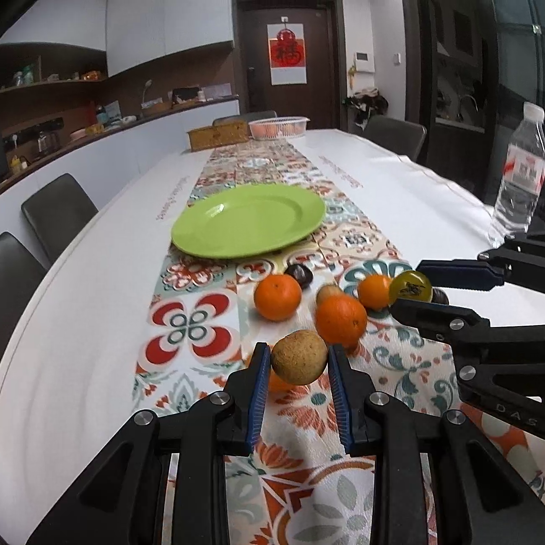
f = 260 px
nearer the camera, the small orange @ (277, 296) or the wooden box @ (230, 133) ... small orange
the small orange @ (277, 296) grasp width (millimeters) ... 39
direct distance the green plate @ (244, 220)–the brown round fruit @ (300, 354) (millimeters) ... 285
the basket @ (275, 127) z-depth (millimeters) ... 899
